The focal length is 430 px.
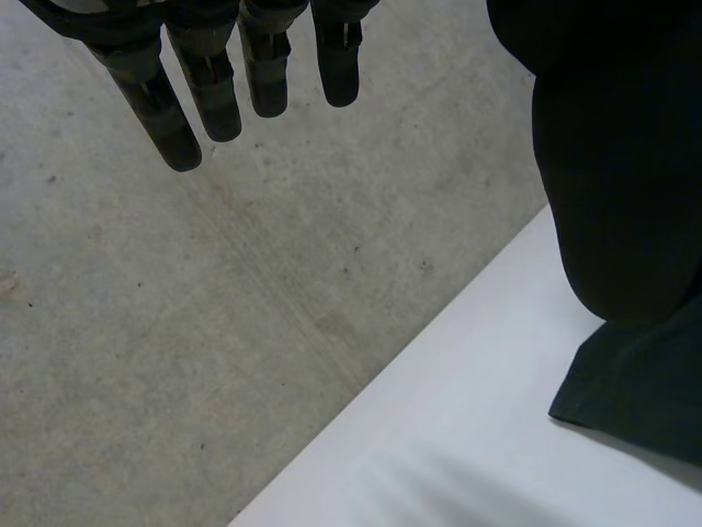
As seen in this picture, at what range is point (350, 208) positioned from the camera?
0.677m

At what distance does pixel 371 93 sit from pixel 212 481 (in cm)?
62.9

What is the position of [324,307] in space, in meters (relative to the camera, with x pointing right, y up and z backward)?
(-0.042, -0.061, -0.643)

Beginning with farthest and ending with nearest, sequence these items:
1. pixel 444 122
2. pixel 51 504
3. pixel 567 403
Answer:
1. pixel 444 122
2. pixel 51 504
3. pixel 567 403

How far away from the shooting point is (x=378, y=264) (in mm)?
681

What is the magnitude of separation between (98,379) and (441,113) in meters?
0.665

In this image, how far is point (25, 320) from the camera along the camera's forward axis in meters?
0.520

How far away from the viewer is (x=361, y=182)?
68.8 centimetres

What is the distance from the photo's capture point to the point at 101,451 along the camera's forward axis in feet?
1.735

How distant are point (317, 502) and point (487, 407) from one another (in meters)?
0.217

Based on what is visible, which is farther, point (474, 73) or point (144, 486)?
point (474, 73)

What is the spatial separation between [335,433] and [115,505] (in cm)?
28.3

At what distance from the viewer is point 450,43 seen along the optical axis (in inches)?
30.69

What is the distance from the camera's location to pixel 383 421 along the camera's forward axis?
0.519 meters

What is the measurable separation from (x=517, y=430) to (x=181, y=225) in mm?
482

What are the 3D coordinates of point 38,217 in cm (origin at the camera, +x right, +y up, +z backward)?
(-39.5, 6.2, -53.8)

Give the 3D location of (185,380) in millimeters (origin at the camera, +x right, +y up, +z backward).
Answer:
(-221, -150, -570)

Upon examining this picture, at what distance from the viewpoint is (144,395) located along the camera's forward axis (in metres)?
0.551

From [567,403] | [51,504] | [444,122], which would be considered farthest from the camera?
[444,122]

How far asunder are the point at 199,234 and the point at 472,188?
46.2 cm

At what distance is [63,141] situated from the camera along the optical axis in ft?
1.827

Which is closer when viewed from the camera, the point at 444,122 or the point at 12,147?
the point at 12,147
